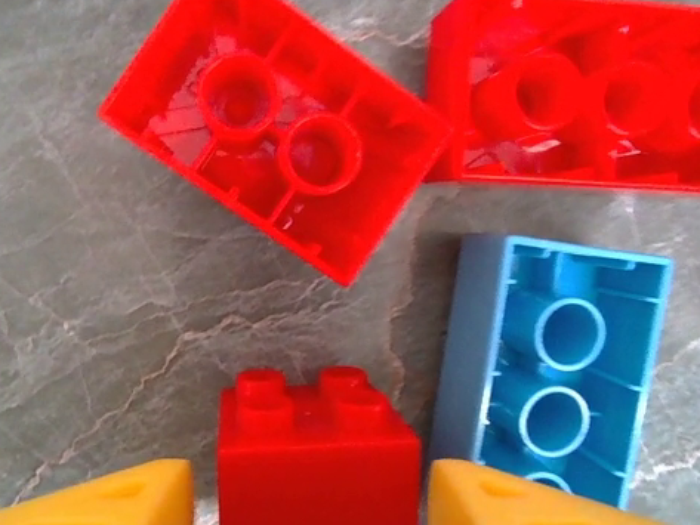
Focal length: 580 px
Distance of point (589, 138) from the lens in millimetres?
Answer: 106
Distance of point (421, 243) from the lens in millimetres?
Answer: 122
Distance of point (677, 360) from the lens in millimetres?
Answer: 136
